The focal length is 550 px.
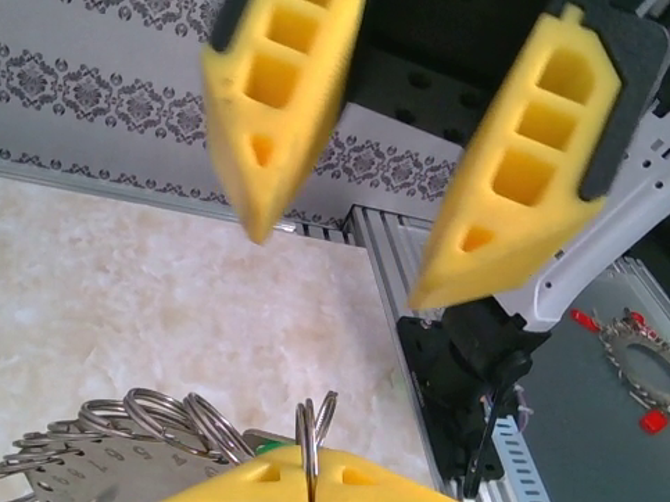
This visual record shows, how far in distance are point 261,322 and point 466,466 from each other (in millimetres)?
249

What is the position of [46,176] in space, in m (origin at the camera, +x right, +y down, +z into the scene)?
(-0.345, -0.089, 0.639)

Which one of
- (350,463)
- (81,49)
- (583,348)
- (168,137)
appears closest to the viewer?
(350,463)

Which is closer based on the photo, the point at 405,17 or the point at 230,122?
the point at 230,122

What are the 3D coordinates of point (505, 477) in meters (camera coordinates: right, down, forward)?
(0.170, 0.227, 0.540)

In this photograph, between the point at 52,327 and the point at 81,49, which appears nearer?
the point at 52,327

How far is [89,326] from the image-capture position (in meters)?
0.486

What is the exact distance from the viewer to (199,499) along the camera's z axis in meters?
0.070

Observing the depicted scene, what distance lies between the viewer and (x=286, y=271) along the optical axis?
0.645 metres

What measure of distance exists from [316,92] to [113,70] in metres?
0.592

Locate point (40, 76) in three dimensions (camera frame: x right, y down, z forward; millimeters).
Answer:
(-334, -198, 610)

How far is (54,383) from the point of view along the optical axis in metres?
0.434

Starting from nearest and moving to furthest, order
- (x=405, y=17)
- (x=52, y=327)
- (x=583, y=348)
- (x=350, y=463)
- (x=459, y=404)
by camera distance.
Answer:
(x=350, y=463) → (x=405, y=17) → (x=52, y=327) → (x=459, y=404) → (x=583, y=348)

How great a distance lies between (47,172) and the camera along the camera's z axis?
2.176 ft

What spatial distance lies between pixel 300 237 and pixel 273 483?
63.2 cm

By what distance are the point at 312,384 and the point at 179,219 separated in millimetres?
257

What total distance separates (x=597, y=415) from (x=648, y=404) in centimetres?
10.3

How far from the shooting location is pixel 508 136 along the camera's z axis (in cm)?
10.9

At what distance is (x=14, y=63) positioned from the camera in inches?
23.41

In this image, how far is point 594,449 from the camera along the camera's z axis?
61.7 centimetres

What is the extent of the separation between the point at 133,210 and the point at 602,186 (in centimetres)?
59.1

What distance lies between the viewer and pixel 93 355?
468mm
